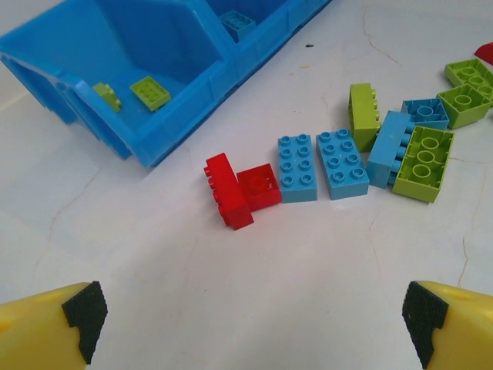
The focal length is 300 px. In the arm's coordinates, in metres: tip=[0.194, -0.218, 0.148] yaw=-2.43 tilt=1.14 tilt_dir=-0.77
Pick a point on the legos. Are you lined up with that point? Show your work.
Legos: pixel (297, 166)
Going straight down, the gripper lands at: (291, 366)
Offset right in the picture ~ 0.021 m
Offset up in the picture ~ 0.150 m
Picture right, in the arm's axes = (cos(yaw), sin(yaw)) = (cos(-2.43), sin(-2.43)) = (-0.757, -0.653)
Picture up, in the arm's axes = (-sin(yaw), cos(yaw)) = (0.653, -0.757)
Move = offset right * picture right + offset up * picture up = 0.021 * (-0.757, -0.653) + 0.150 * (0.653, -0.757) = (0.082, -0.127) m
New position = tip + move = (0.194, -0.218) + (0.082, -0.127) = (0.276, -0.345) m
Distance to move = sqrt(0.082**2 + (-0.127)**2) = 0.151 m
Lined up (within 0.02 m)? 0.151 >= 0.02, so no
